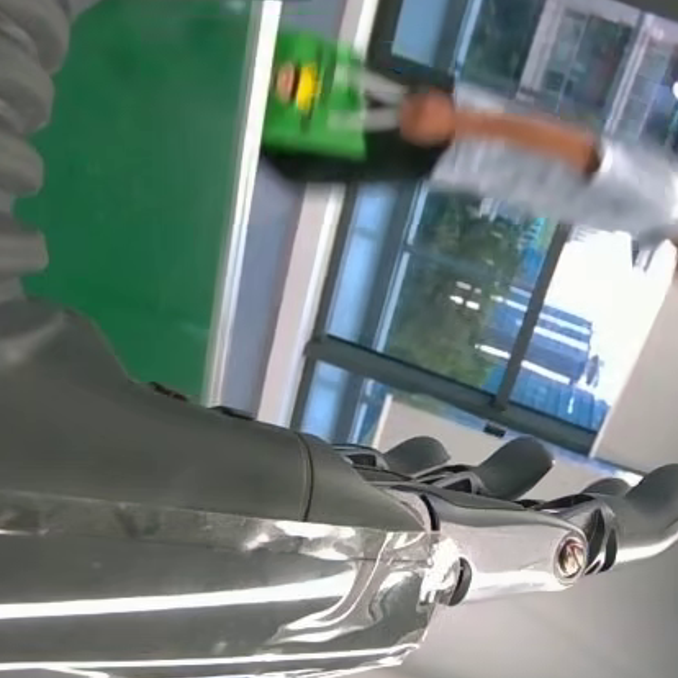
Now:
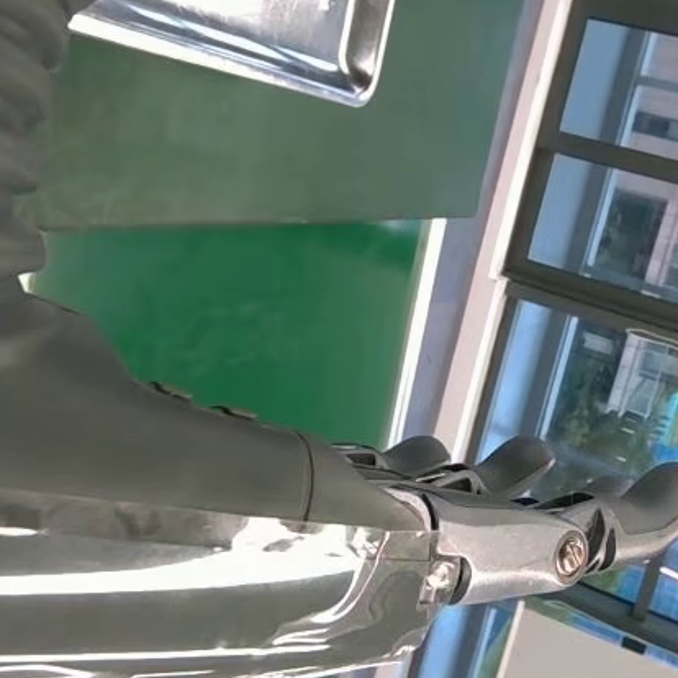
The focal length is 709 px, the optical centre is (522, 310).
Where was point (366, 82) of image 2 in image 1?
out of view
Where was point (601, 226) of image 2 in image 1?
[474, 20]
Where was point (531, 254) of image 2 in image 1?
[395, 48]
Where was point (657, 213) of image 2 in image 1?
[536, 9]
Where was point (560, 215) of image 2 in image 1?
[430, 4]
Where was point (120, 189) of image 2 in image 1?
out of view
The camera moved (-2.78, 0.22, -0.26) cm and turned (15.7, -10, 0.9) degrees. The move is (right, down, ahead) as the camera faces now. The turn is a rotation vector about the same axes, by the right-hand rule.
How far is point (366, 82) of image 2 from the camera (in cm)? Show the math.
Same point in image 1: out of view, so can't triangulate
Depth by eye ~ 41.5 cm
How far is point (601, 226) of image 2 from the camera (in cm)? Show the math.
Same point in image 1: (474, 20)
Lens distortion: small
Corrected for the turn = (474, 20) rotated by (-15.7, 10, -0.9) degrees = (595, 228)
Parallax in x = 595 - 601 = -6 px, too small to triangulate
Depth by eye ~ 287.5 cm
